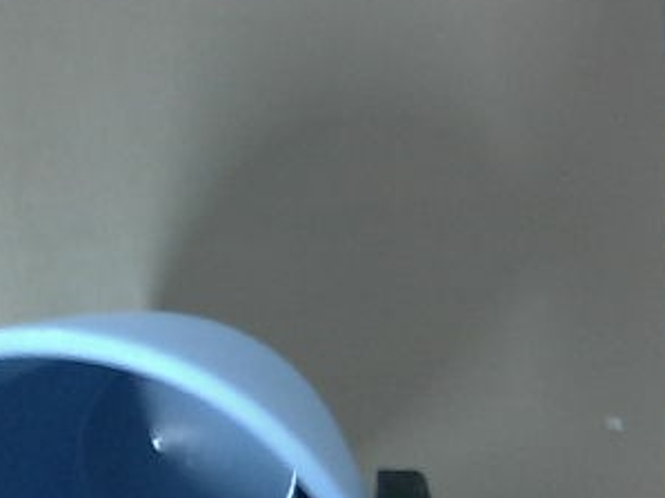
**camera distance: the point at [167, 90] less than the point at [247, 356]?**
no

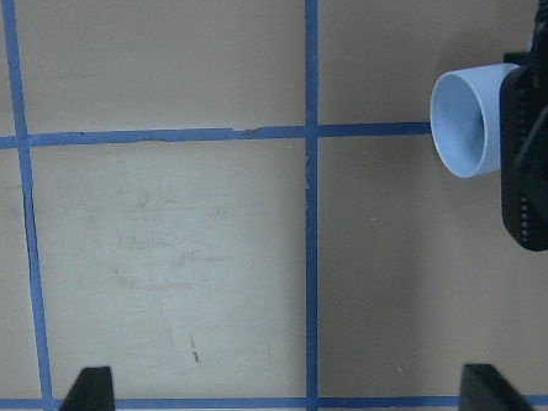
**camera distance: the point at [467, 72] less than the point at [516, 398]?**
no

